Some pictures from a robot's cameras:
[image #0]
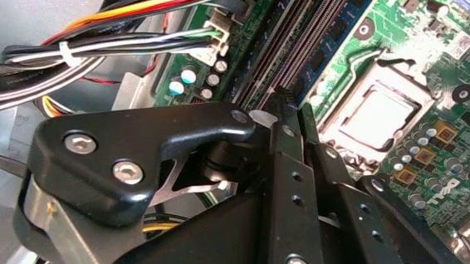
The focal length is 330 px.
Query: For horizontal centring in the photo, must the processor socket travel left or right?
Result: Left.
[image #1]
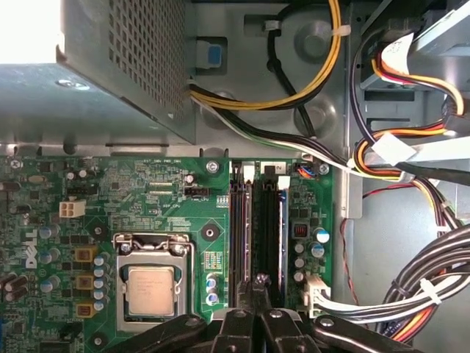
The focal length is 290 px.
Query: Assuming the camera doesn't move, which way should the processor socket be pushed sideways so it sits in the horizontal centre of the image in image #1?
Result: Right.
